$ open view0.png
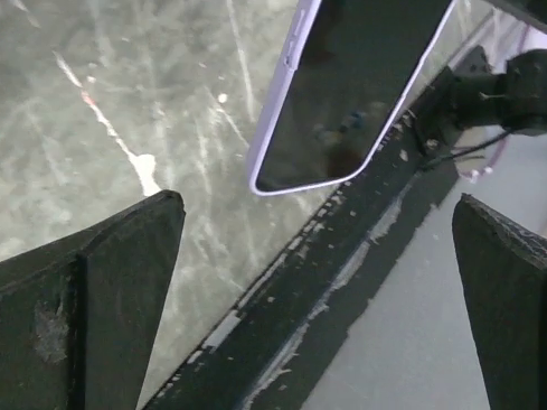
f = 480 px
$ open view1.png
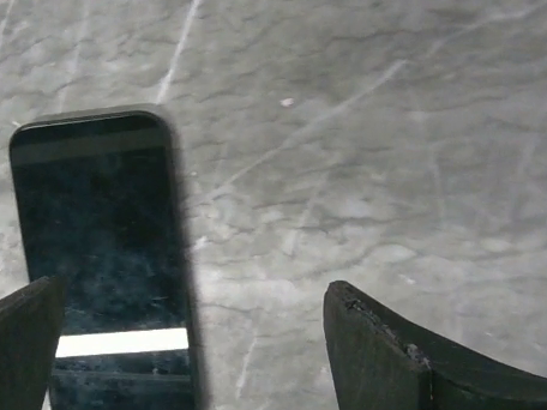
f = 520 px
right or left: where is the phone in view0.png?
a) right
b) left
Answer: a)
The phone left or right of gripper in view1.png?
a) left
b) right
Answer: a)
